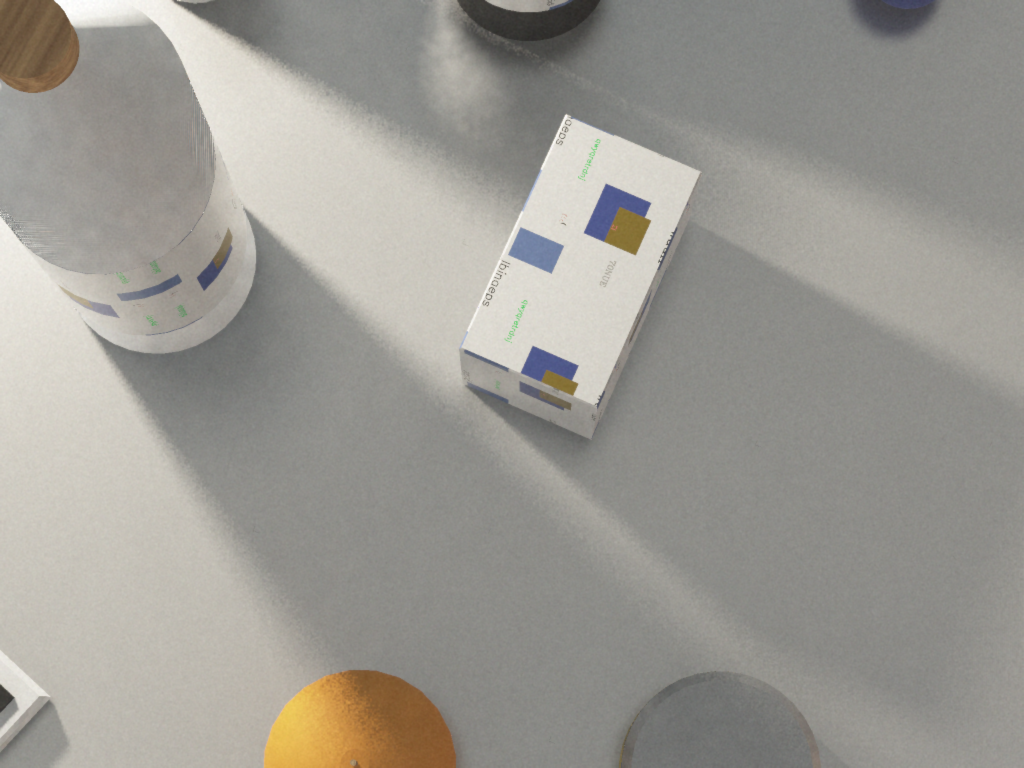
**Please tell me whether the bottle near <118, 175> or the box near <578, 276> is farther from the camera.
A: the bottle
B: the box**
B

**Depth estimate for point <891, 324>, please.
A: 0.566m
B: 1.105m**
B

**What is the distance between the camera and point <607, 169>?
A: 2.059m
B: 1.036m**
B

**What's the length of the vector from point <891, 324> to the box near <578, 276>?
A: 0.079m
B: 0.164m**
B

**Judge whether point <531, 400> lies more than 0.8m away from the camera.
A: Yes
B: No**
A

**the depth at point <188, 71>?
A: 1.731m
B: 0.735m
C: 1.128m**
C

**Report the depth value at point <451, 753>.
A: 1.022m
B: 0.517m**
A

